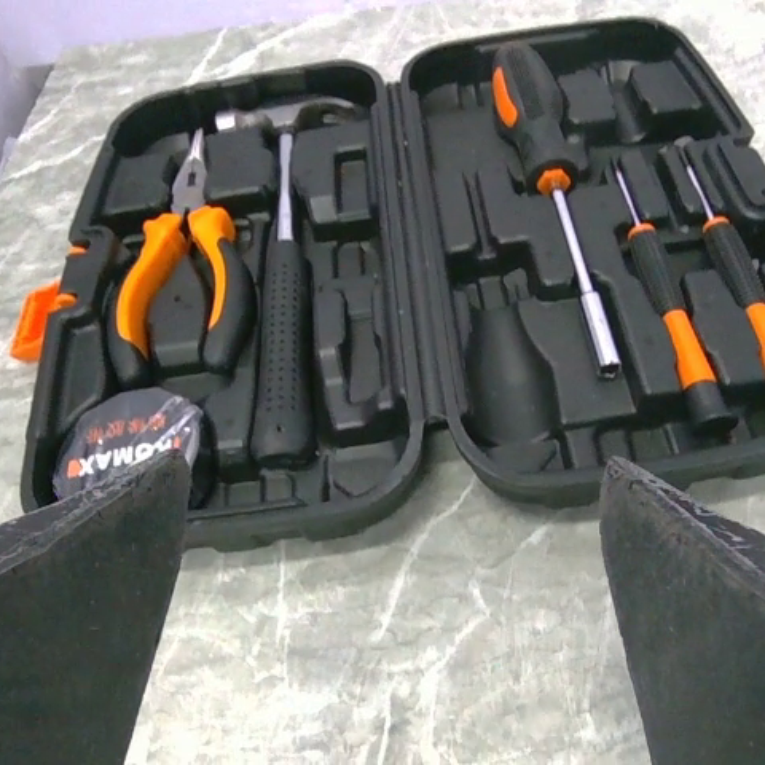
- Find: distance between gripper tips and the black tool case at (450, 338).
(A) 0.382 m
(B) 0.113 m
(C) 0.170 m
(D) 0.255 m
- (B) 0.113 m
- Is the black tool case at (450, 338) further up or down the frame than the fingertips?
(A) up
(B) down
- (A) up
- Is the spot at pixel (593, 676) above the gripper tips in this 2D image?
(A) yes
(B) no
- (B) no
